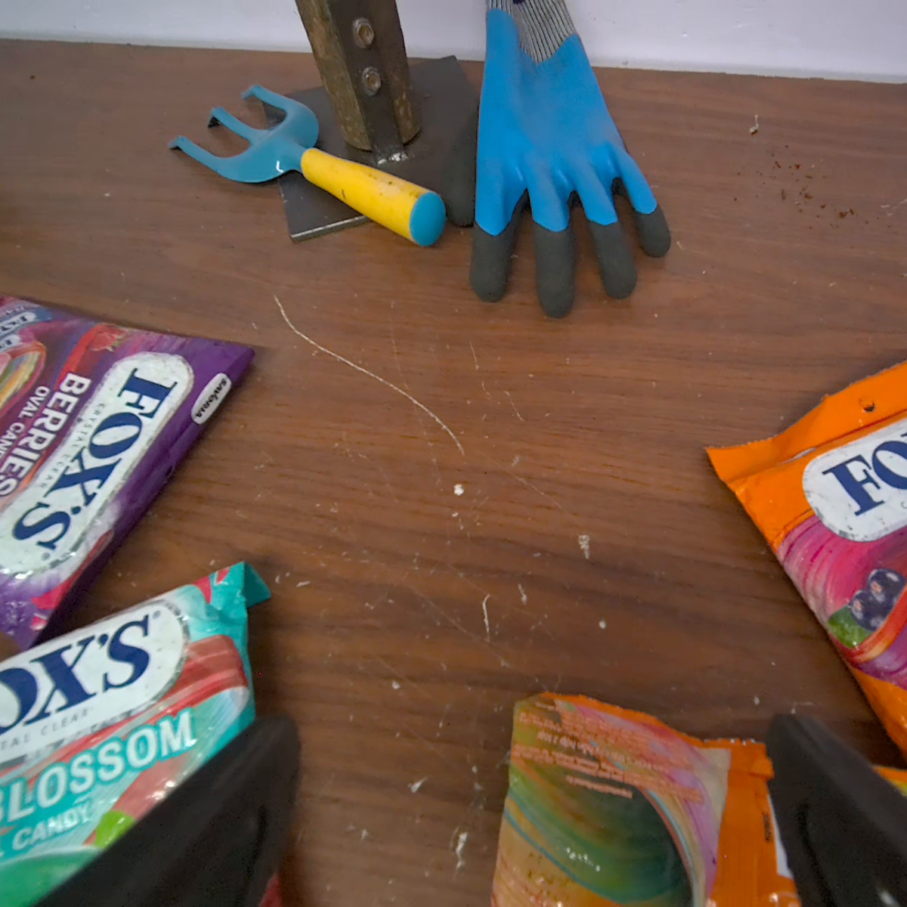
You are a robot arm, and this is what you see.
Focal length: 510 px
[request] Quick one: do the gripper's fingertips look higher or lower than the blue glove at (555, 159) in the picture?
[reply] Lower
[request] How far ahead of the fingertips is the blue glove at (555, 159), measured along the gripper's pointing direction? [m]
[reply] 0.268 m
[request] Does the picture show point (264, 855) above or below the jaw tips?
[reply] Below
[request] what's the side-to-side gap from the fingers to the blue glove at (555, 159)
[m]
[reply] Right 0.023 m
